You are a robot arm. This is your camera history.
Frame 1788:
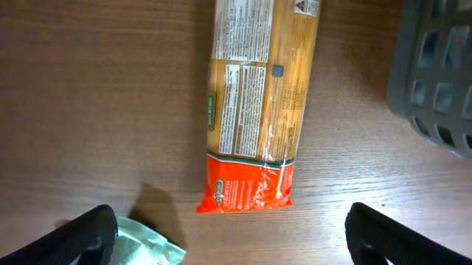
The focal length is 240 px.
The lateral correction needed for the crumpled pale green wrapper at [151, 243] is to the left.
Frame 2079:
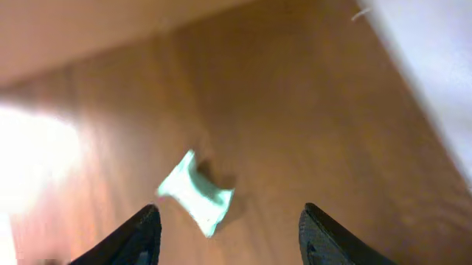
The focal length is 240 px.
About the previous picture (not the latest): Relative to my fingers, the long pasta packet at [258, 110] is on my right.
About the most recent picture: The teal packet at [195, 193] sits 305 millimetres from the gripper's fingertips.
